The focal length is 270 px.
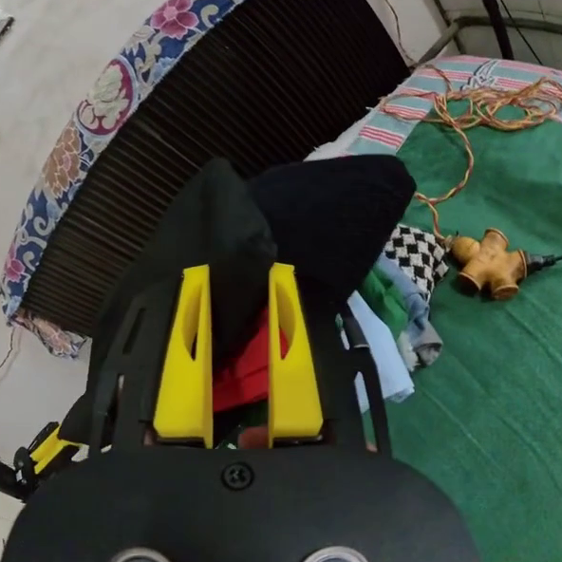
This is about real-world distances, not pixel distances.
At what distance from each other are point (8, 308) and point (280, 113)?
97.8cm

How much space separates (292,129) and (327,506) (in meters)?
0.717

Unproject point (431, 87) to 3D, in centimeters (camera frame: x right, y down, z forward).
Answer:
(37.6, -45.0, 49.0)

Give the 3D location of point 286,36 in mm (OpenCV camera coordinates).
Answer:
(33, -568, 471)

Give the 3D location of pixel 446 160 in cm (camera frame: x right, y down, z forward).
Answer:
(29.3, -20.2, 39.2)

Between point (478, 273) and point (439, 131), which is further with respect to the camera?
point (439, 131)

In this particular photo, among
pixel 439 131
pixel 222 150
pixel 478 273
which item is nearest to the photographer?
pixel 478 273

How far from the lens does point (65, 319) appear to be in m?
0.675

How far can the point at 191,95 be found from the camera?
0.482 metres

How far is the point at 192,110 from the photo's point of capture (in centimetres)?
50.2

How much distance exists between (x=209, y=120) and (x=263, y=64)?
7.35 inches

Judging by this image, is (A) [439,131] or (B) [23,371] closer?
(A) [439,131]

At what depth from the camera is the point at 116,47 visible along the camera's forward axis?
431 millimetres

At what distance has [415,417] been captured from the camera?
27.9 cm

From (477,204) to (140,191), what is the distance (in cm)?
68.4

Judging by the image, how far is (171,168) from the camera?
22.07 inches

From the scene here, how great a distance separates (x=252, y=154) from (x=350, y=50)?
398 mm

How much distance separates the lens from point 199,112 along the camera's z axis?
51.1 centimetres

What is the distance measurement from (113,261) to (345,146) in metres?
0.667

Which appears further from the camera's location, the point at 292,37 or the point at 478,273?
the point at 292,37

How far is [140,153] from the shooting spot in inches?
20.06

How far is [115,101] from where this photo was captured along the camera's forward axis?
423 millimetres

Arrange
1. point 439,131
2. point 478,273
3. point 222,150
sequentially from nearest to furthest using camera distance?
point 478,273, point 439,131, point 222,150
